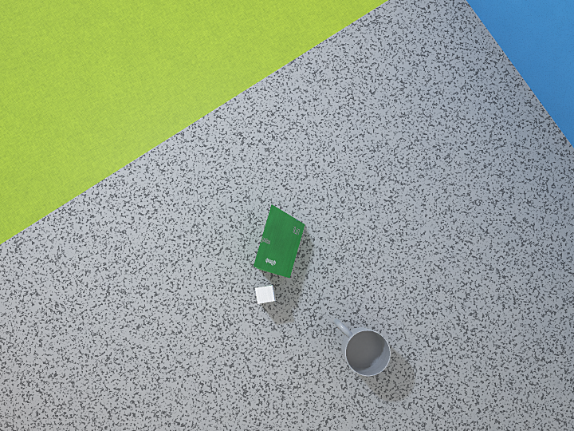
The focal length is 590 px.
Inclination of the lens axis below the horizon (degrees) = 83
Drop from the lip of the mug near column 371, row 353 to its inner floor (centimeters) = 7.2
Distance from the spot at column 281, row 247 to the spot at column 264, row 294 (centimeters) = 7.9
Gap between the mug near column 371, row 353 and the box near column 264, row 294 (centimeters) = 9.9
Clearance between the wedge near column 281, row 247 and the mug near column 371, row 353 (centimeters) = 10.4
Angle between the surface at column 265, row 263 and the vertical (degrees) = 22
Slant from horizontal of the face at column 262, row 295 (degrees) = 0
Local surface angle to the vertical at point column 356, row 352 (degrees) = 90
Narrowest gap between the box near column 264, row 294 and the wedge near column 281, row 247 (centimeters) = 1.9
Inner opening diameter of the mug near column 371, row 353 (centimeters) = 6.8
